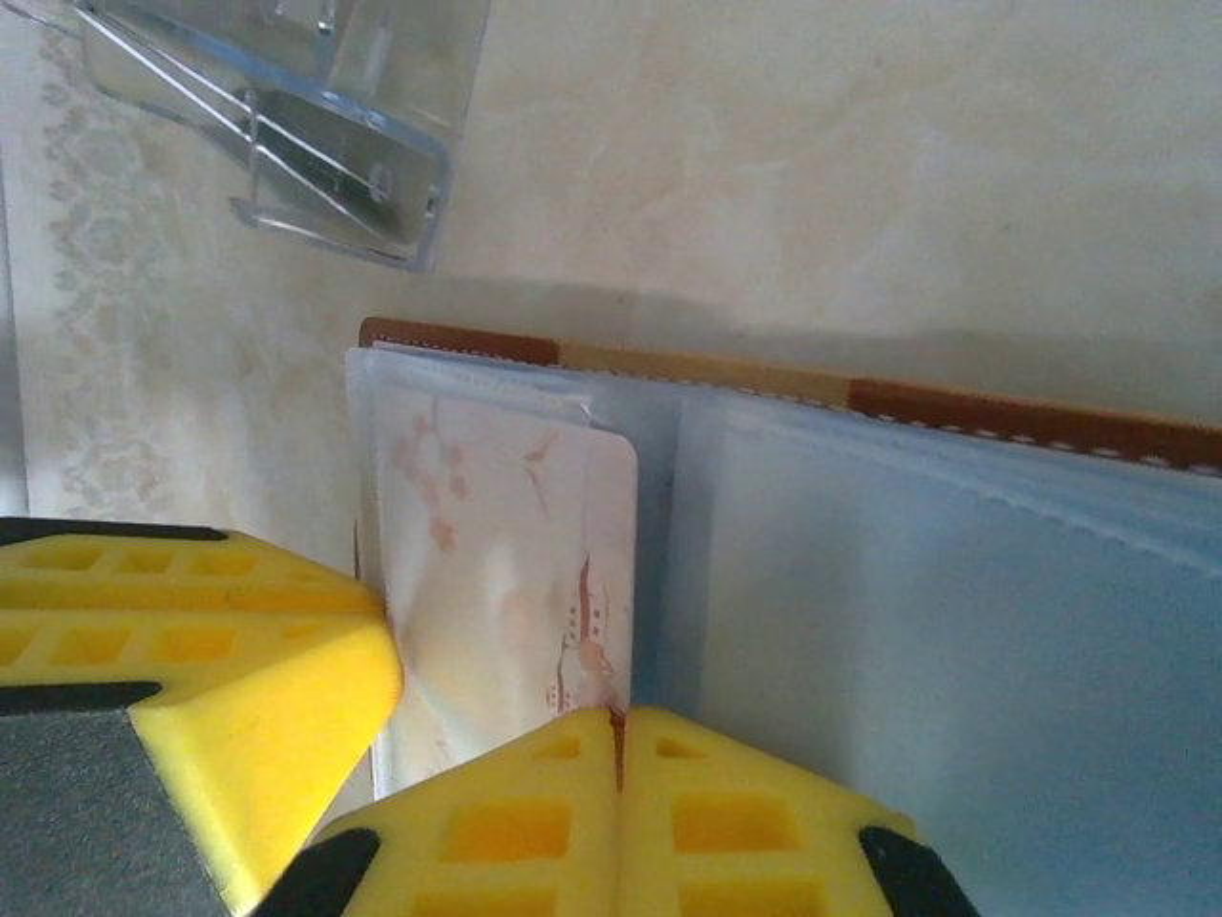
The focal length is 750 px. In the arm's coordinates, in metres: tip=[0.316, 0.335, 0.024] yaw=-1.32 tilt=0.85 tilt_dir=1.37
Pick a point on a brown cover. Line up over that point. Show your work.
Brown cover: pixel (1131, 438)
Where the gripper would land: (669, 724)
Gap right in the picture ≈ 0.049 m
Gap up in the picture ≈ 0.041 m
Picture right, in the arm's axes = (cos(yaw), sin(yaw)) = (cos(-1.32), sin(-1.32)) = (0.248, -0.969)
Picture up, in the arm's axes = (-sin(yaw), cos(yaw)) = (0.969, 0.248)
Move = gap right · picture right + gap up · picture up = 0.049 · (0.248, -0.969) + 0.041 · (0.969, 0.248) = (0.052, -0.037) m
Target = tip + move = (0.316, 0.335) + (0.052, -0.037) = (0.368, 0.298) m
Length of the move = √(0.052² + (-0.037)²) = 0.064 m
Lined up already (within 0.02 m)? 0.064 ≥ 0.02, so no
